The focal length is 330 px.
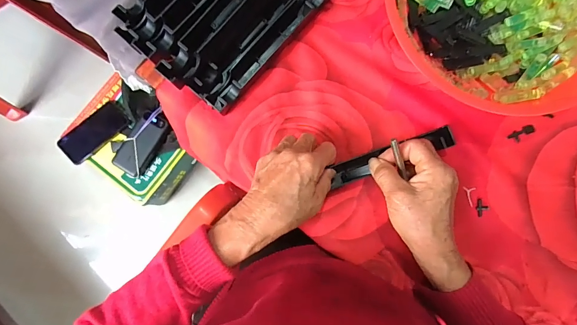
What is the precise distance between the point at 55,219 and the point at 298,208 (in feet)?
3.031

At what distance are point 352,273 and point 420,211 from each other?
114mm

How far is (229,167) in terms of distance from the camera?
393 mm

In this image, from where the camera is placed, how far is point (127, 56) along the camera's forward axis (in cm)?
40.1

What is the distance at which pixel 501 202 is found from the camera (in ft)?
1.223

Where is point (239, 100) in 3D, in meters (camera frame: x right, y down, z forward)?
(-0.057, -0.073, 0.387)

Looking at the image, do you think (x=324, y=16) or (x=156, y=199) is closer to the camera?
(x=324, y=16)

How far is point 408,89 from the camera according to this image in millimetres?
389

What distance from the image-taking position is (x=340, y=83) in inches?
15.59

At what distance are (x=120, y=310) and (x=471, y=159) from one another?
0.384m

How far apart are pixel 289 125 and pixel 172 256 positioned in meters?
0.187

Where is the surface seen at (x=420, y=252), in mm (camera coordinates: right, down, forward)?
(118, 80, 296)

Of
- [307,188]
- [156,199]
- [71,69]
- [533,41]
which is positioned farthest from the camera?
[71,69]

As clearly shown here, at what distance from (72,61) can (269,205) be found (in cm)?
96.3

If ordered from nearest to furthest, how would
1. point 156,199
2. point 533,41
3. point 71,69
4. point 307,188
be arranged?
point 307,188 < point 533,41 < point 156,199 < point 71,69

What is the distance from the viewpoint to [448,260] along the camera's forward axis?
29.0 centimetres

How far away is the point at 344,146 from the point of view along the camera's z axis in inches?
15.12

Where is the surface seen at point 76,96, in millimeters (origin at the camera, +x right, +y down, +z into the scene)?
(-623, -193, 982)

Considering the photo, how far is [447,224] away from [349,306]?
11.2 cm

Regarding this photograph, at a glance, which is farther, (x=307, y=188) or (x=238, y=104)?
(x=238, y=104)

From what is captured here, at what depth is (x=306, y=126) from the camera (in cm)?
38.7

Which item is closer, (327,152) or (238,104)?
(327,152)

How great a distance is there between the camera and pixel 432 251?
29.0cm
